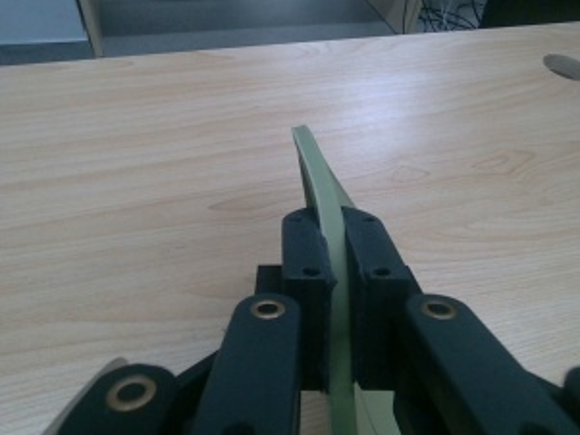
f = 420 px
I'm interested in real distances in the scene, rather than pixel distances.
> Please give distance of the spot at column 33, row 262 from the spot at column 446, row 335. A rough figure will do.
23 centimetres
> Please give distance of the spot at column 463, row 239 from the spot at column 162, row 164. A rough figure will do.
20 centimetres
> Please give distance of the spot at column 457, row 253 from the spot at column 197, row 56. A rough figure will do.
27 centimetres
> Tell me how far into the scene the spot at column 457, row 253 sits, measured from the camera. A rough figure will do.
26 centimetres
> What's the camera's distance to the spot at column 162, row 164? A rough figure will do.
28 centimetres
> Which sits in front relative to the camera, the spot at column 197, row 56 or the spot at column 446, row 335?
The spot at column 446, row 335
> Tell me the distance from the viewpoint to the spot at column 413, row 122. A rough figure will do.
34 centimetres
